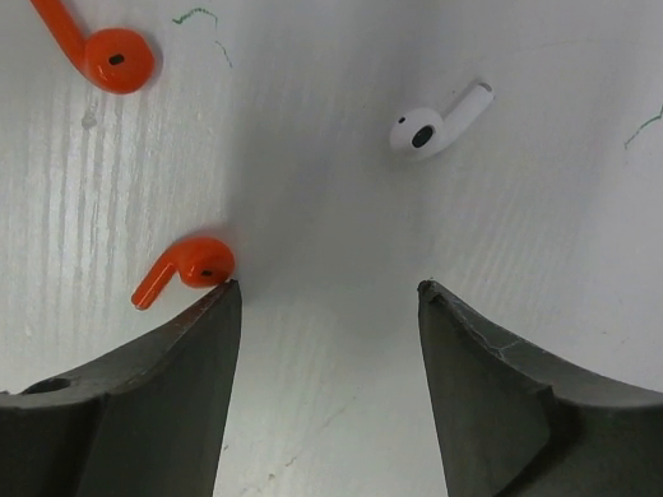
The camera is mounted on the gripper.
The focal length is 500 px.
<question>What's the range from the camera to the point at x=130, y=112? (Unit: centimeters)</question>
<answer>13.1 centimeters</answer>
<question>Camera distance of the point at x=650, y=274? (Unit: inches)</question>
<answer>6.6 inches</answer>
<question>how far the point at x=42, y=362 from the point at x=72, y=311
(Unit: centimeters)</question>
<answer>2.0 centimeters</answer>
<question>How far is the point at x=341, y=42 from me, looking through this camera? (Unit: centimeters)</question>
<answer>13.1 centimeters</answer>
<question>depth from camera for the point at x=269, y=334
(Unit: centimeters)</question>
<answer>15.9 centimeters</answer>
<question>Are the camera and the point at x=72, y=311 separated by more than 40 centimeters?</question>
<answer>No</answer>
